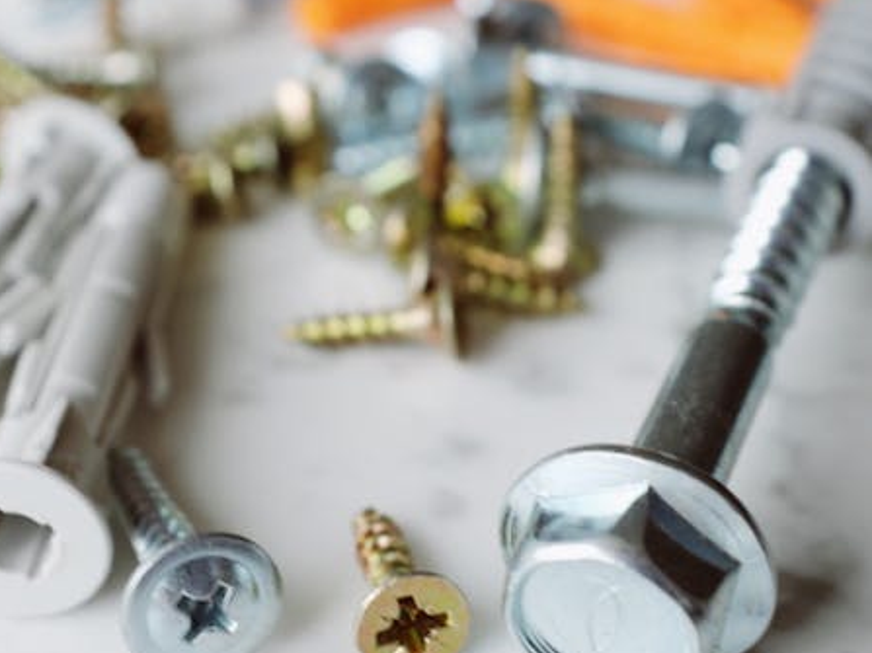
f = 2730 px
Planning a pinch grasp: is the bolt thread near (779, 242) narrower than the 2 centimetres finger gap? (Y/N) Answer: Y
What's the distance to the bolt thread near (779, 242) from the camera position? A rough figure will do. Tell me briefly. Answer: Maybe 23 centimetres.
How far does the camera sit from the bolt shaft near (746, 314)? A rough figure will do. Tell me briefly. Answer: Roughly 22 centimetres.
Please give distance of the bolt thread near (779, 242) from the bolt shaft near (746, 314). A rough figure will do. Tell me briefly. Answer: roughly 1 centimetre
